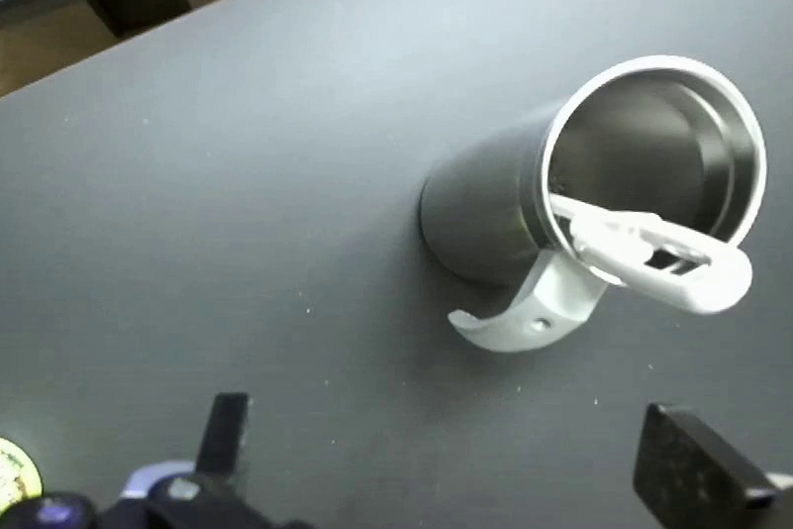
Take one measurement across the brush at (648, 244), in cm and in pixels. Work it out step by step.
Actual size ≈ 2.5 cm
Endpoints: (632, 288), (659, 217)
Size in the image = √((659 − 632)² + (288 − 217)²) = 76 px
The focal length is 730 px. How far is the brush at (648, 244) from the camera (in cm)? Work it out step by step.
Depth = focal length × actual size ÷ size in the image = 730 × 2.5 ÷ 76 = 24.0 cm
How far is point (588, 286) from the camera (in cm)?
28.9
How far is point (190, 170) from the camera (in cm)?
49.3
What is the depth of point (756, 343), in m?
0.517
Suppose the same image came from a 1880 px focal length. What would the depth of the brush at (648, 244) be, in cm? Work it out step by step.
Depth = focal length × actual size ÷ size in the image = 1880 × 2.5 ÷ 76 = 61.8 cm
